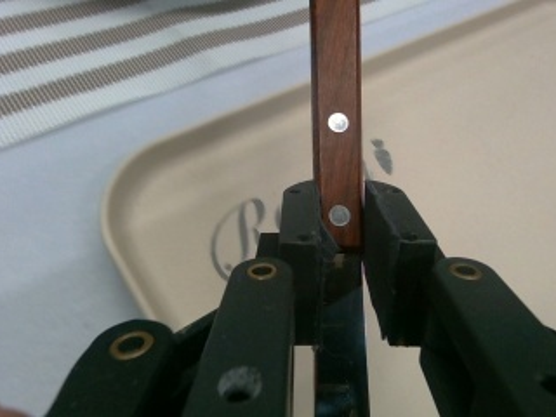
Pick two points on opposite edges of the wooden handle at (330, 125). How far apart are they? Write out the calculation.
Physical span ≈ 1.2 cm
Edge pixels: (314, 126), (361, 125)
Span in the image = √((361 - 314)² + (126 - 125)²) = 47 px
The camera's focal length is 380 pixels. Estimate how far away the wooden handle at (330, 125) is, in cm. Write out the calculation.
Depth = focal length × physical span / span in the image = 380 × 1.2 / 47 = 9.7 cm
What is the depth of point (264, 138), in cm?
17.3
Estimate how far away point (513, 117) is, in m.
0.221
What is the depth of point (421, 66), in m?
0.221
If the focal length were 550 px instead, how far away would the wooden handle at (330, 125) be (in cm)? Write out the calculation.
Depth = focal length × physical span / span in the image = 550 × 1.2 / 47 = 14.0 cm
